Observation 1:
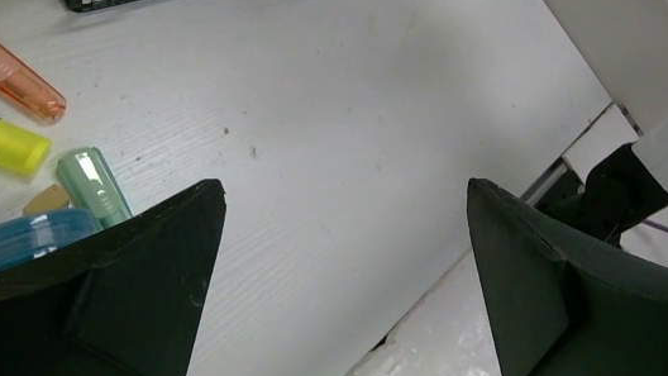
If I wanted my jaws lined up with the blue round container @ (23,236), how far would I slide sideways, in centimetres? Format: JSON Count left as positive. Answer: {"left_cm": 16.4}
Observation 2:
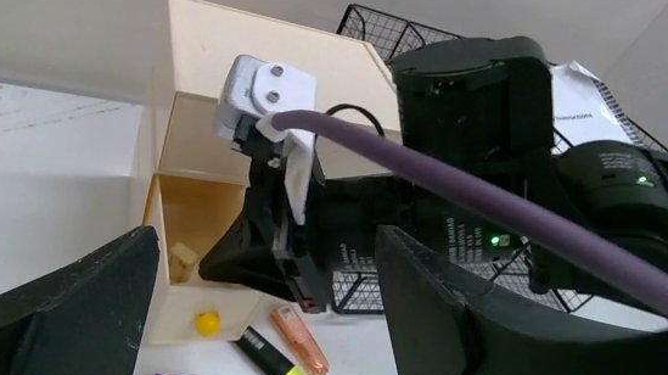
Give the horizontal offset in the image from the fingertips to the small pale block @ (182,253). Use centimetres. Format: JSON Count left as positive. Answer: {"left_cm": 7.6}
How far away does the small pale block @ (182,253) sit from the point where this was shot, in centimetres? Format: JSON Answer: {"value_cm": 38.9}
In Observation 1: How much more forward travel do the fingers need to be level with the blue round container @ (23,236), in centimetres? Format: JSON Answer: {"value_cm": 3.5}
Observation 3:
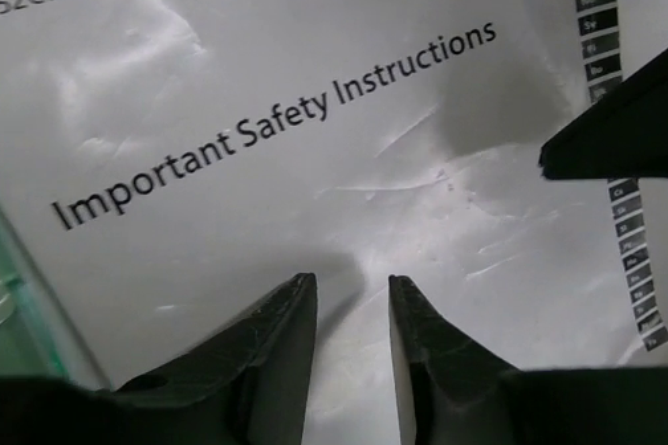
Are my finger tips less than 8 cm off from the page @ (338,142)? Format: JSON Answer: {"value": true}
